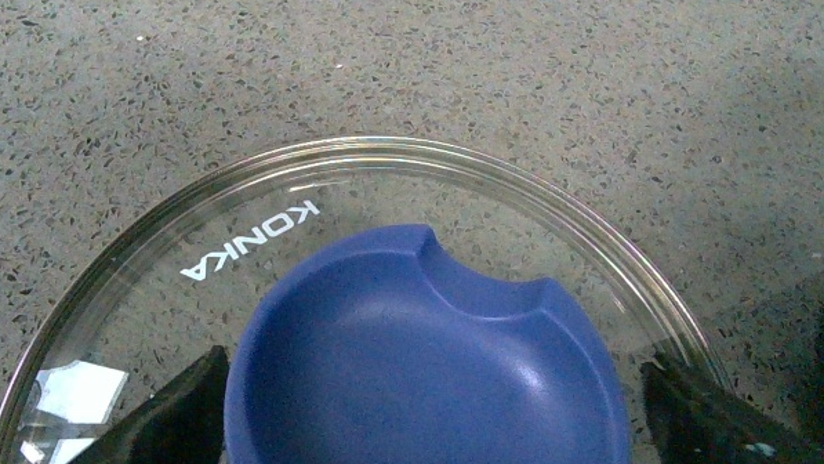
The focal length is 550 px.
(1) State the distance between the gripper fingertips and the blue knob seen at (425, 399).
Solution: 1.5 cm
